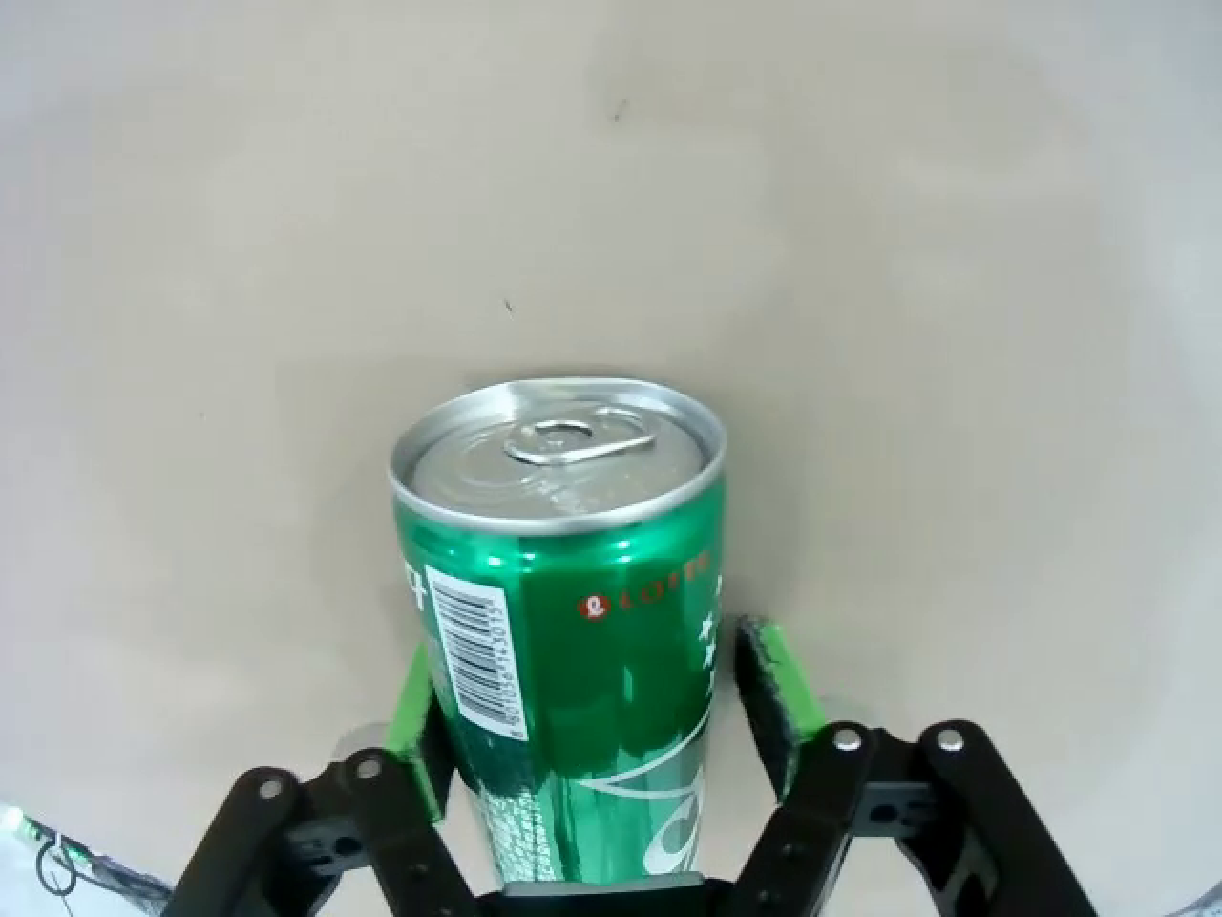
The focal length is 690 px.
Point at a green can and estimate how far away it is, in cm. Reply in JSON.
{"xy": [558, 501], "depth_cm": 9.3}
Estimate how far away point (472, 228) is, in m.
0.118
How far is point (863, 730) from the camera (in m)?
0.103
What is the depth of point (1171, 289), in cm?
10.7
